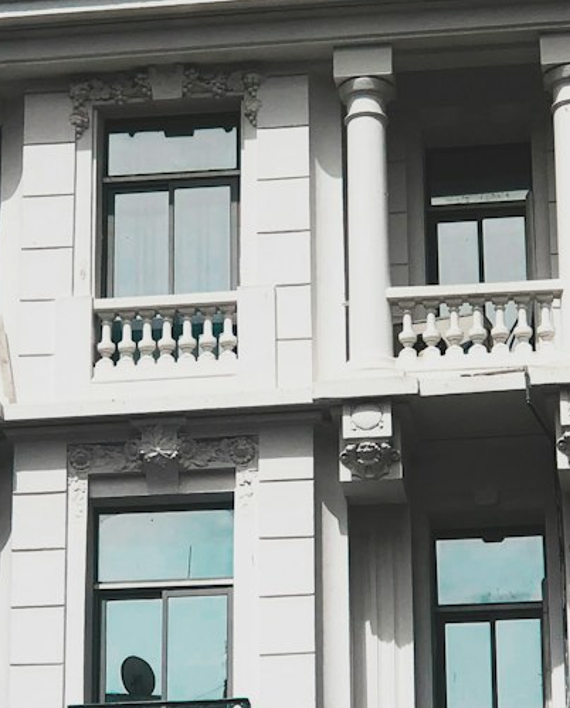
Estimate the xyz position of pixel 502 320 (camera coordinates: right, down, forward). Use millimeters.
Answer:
(2293, -352, 31957)

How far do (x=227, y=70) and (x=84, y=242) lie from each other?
2.51 meters

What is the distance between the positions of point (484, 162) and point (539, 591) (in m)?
5.00

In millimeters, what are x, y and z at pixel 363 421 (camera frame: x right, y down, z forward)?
(805, 689, 31049)

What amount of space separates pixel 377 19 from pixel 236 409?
466cm

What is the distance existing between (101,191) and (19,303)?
1605 millimetres

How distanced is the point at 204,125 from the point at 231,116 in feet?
1.05

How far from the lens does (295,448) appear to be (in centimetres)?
3171

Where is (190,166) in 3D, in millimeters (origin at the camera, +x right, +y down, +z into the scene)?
(-1043, -2078, 33410)

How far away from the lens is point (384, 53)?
1289 inches

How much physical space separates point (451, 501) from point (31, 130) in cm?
624

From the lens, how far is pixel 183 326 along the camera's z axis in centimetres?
3233

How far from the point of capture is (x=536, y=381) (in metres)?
30.9

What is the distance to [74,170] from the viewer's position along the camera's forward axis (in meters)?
33.3

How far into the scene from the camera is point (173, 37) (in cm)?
3315

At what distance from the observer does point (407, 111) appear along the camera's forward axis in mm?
33683

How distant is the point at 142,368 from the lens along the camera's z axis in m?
32.3

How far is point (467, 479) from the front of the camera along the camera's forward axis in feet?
106
